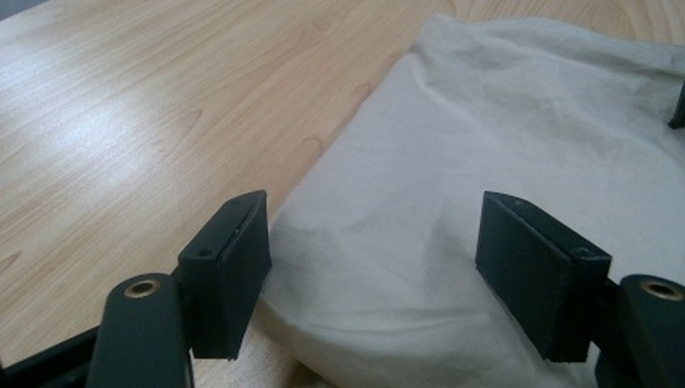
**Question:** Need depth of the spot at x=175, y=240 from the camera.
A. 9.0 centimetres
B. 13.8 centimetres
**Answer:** B.

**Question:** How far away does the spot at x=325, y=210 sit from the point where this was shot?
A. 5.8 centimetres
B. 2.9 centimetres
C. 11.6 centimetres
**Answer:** C.

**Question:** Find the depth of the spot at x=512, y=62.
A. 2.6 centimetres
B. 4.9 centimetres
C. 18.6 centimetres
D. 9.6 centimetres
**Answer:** C.

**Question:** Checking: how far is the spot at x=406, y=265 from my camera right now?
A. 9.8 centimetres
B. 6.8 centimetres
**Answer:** A.

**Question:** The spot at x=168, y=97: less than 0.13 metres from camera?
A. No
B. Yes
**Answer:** A.

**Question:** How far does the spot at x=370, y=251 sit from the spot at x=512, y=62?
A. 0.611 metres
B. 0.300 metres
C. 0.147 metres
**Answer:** C.

